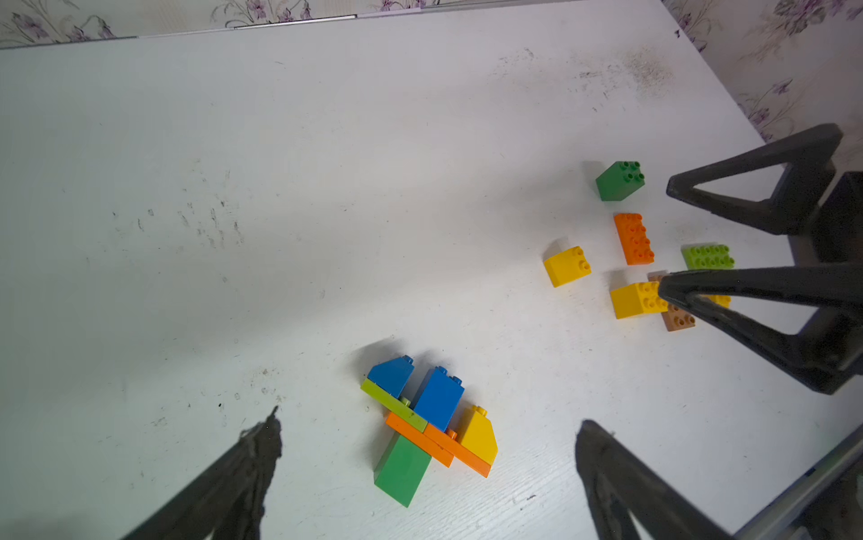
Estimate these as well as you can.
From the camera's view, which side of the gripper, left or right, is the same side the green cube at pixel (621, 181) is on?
right
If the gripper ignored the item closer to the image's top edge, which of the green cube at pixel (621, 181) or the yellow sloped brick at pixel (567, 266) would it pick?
the yellow sloped brick
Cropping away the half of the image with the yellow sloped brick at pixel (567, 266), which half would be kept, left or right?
left
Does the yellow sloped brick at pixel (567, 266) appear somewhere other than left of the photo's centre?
yes
